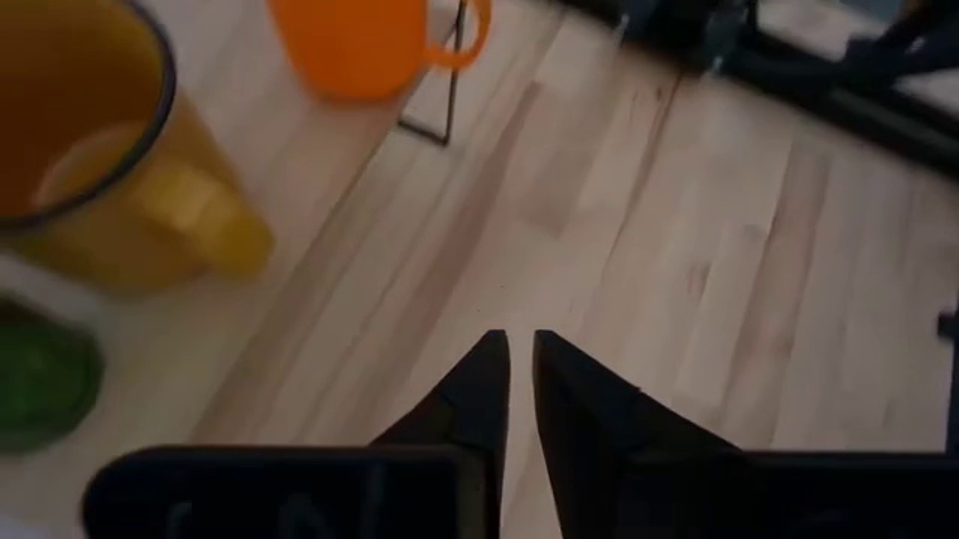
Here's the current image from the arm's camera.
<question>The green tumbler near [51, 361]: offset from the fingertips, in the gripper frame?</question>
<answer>Left by 7.4 inches, down by 1.8 inches, forward by 3.0 inches.</answer>
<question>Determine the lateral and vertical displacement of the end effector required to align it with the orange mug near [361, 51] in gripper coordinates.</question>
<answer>Left by 2.9 inches, up by 3.1 inches.</answer>
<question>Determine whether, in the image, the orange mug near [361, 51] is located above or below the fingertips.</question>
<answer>Above.</answer>
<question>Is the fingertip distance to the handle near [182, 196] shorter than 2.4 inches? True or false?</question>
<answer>False.</answer>
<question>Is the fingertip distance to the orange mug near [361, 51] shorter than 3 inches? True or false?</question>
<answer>False.</answer>
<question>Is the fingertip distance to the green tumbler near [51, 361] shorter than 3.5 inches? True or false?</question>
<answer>False.</answer>
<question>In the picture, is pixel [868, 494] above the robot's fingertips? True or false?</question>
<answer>False.</answer>
